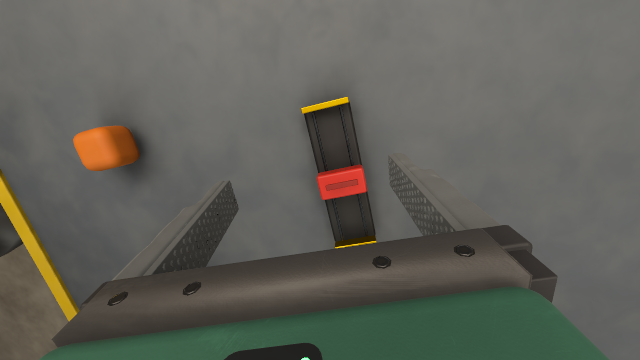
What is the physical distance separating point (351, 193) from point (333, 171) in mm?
30

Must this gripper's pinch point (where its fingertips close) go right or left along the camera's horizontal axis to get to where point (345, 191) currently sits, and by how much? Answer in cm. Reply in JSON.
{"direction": "right", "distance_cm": 3.3}

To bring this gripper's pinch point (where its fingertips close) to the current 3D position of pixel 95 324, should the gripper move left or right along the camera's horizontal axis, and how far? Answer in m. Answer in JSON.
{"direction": "left", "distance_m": 0.048}

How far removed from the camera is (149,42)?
0.282 m

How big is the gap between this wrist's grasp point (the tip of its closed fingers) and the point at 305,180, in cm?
12.2

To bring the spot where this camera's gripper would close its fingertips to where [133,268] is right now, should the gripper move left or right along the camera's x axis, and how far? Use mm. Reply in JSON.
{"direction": "left", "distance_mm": 65}

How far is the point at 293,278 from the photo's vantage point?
6.7 cm

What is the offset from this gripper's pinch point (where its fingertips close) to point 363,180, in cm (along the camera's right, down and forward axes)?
(5.2, -0.2, 8.4)

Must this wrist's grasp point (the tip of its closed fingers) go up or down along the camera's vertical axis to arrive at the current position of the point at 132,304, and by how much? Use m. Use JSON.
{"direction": "down", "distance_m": 0.030}

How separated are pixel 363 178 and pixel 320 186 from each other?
0.046 m

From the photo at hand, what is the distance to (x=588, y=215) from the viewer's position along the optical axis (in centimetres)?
28.7

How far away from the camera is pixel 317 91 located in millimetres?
279

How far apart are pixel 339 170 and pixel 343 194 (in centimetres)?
2.6

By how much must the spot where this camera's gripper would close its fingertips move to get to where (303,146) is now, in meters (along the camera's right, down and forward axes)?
(-0.012, -0.040, 0.111)

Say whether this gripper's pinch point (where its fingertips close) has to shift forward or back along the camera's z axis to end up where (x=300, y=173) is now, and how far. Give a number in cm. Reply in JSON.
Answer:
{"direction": "forward", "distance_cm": 12.0}

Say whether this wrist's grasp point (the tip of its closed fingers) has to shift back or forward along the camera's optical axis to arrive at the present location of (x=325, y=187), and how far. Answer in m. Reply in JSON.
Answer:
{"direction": "forward", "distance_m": 0.090}

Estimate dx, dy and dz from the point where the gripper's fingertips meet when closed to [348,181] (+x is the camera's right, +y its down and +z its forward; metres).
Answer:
(0.036, -0.001, 0.084)

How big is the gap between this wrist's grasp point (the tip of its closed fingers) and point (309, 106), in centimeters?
10.5

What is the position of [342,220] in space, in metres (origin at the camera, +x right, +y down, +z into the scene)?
(0.026, 0.047, 0.304)

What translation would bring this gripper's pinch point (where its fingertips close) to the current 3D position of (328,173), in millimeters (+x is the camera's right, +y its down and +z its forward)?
(15, -9, 89)
